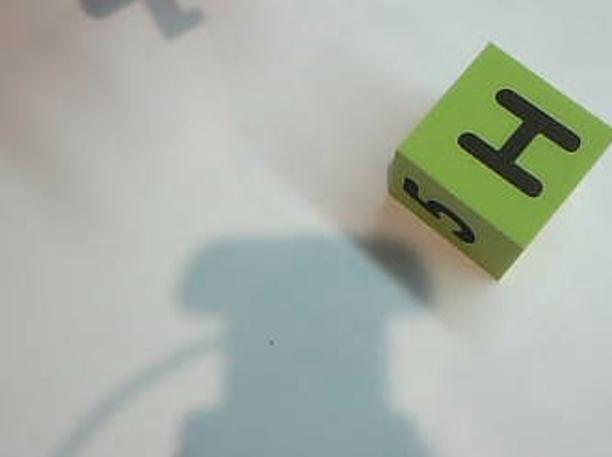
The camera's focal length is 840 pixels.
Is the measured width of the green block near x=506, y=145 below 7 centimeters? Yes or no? yes
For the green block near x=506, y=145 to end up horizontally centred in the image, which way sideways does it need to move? left
